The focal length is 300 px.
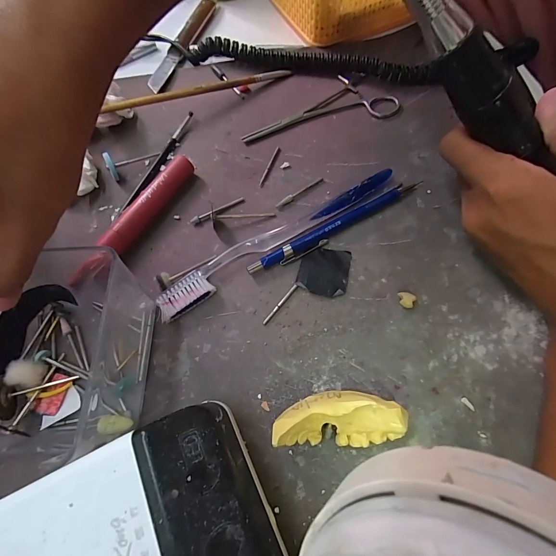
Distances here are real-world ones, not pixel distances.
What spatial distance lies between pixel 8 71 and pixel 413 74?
29.1 cm

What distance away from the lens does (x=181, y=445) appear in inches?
4.54

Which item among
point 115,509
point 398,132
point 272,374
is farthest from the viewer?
point 398,132

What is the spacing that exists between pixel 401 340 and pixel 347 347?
0.034m

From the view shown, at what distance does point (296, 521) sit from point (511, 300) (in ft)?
0.593

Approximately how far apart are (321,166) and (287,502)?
225mm

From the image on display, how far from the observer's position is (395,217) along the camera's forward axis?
0.218 meters

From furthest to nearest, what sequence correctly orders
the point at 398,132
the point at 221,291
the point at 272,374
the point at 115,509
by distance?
the point at 398,132 → the point at 221,291 → the point at 272,374 → the point at 115,509

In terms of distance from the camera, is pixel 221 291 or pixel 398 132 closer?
pixel 221 291

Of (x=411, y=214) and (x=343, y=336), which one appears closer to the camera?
(x=343, y=336)

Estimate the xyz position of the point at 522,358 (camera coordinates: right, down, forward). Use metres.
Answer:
(0.143, 0.047, 0.176)

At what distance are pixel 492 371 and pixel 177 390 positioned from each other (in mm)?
186

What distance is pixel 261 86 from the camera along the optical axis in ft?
0.922

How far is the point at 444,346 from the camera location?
0.182 m

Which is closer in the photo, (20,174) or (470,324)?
(20,174)

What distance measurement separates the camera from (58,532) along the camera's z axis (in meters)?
0.101

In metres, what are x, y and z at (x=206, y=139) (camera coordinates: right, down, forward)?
(-0.062, -0.120, 0.261)

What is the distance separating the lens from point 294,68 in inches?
11.09

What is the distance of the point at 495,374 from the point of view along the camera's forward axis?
17.4 cm

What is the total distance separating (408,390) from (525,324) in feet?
0.280

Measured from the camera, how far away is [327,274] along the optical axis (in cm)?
20.2

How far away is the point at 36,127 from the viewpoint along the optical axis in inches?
4.18

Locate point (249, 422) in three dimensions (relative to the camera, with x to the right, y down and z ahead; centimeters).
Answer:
(-1.6, 8.3, 17.2)
